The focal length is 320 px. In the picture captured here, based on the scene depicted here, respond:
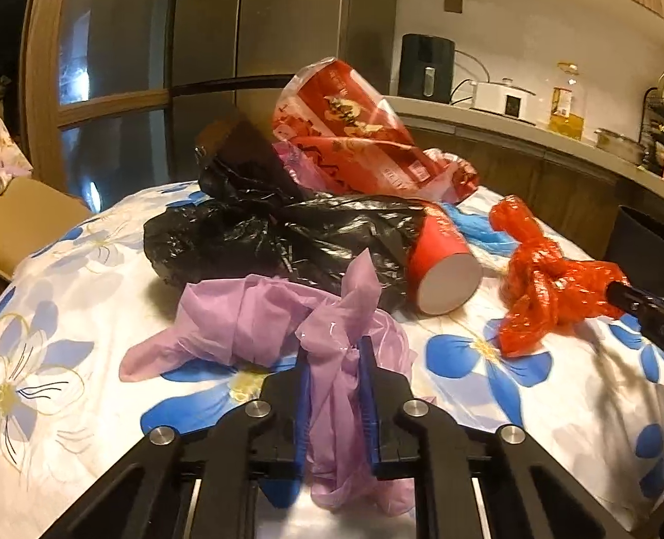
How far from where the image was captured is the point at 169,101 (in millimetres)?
1043

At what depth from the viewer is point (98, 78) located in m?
0.75

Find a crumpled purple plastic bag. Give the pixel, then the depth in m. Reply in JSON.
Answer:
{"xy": [255, 326], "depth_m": 0.136}

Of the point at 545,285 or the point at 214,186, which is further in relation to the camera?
the point at 545,285

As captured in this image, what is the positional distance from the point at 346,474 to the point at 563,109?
4.623ft

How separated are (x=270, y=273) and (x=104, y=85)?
3.971 ft

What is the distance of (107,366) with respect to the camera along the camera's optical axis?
132 mm

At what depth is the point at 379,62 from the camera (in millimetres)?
1090

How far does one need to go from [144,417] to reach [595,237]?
1.21 metres

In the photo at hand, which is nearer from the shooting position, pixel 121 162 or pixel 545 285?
pixel 545 285

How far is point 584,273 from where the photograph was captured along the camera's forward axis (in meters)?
0.19

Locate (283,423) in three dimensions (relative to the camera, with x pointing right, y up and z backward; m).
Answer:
(-0.013, -0.040, -0.075)

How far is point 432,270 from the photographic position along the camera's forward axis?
19.0cm

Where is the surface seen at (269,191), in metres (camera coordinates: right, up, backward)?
(-0.038, 0.047, -0.187)

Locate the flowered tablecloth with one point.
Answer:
(54, 347)

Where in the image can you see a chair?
(3, 213)

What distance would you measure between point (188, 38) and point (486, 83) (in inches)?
44.46

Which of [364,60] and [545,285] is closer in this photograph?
[545,285]

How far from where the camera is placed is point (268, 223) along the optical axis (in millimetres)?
183

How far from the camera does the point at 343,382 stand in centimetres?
10.4
